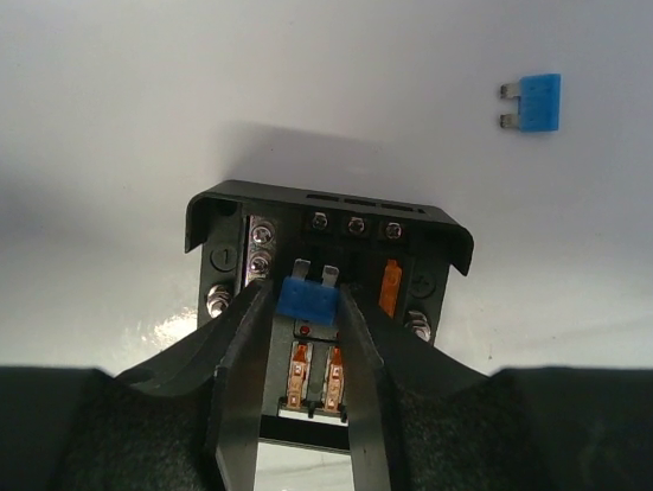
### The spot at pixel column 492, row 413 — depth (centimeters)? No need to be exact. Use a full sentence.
Along the camera's viewing axis, the spot at pixel column 492, row 413 is 4 cm out.

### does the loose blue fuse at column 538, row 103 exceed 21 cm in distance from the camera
nope

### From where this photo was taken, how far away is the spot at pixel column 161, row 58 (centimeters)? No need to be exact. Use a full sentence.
The depth of the spot at pixel column 161, row 58 is 16 cm.

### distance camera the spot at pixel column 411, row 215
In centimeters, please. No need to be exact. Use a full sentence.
The range from the camera to the spot at pixel column 411, row 215 is 15 cm.

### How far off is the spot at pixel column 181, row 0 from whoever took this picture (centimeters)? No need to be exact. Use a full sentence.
The range from the camera to the spot at pixel column 181, row 0 is 15 cm.

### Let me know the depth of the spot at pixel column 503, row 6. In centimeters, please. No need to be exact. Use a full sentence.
The camera sees the spot at pixel column 503, row 6 at a depth of 15 cm.

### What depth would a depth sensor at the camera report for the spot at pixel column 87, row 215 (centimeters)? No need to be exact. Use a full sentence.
From where the picture was taken, the spot at pixel column 87, row 215 is about 18 cm away.

